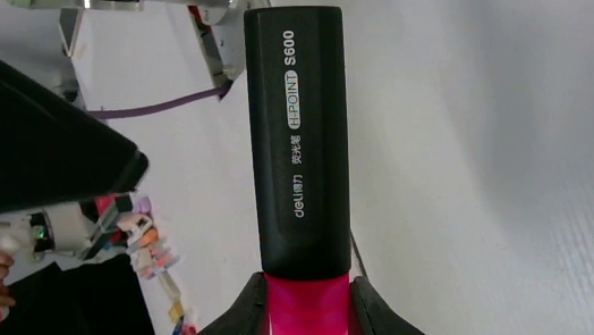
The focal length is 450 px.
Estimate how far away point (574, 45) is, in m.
0.225
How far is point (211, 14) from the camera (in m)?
0.438
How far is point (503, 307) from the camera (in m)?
0.285
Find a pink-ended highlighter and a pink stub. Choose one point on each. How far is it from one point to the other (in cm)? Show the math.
Pink-ended highlighter: pixel (295, 43), depth ≈ 10.5 cm
Pink stub: pixel (307, 310), depth ≈ 13.3 cm
Offset in the image plane ≈ 6.8 cm
Depth offset = 13.3 − 10.5 = 2.8 cm
Distance = √(offset in the image plane² + depth offset²) = √(6.8² + 2.8²) = 7.4 cm
